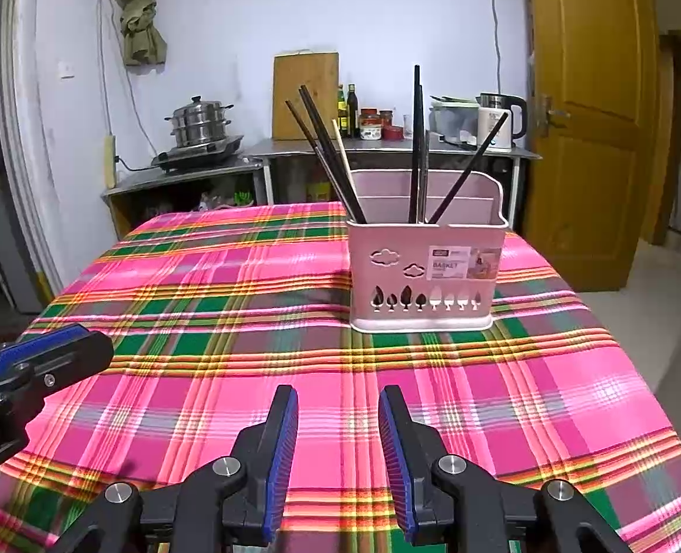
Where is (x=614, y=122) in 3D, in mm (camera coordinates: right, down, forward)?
(1306, -773, 1250)

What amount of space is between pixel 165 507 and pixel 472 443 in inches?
8.88

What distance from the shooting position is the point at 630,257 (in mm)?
1600

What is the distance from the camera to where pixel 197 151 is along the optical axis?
133.1 centimetres

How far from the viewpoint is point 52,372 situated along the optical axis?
0.11 metres

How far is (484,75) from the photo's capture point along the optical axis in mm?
1529

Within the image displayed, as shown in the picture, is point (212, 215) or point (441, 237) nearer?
point (441, 237)

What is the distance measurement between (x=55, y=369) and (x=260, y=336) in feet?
0.82

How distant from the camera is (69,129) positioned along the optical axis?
1.05 meters

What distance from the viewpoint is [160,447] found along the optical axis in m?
0.23

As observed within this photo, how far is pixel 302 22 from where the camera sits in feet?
4.73

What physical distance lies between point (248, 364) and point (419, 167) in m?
0.23

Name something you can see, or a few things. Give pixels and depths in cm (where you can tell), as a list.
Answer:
- kettle [503,135]
- pink utensil basket [426,277]: 32.5 cm
- plaid tablecloth [220,324]: 37.5 cm
- open wooden door [585,118]: 125.9 cm

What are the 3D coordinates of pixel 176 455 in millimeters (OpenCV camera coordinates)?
(-123, 131, 227)

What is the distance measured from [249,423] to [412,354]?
15.5cm

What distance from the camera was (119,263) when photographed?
54.1cm

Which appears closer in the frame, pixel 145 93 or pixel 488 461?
pixel 488 461

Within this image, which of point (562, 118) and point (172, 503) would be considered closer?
point (172, 503)
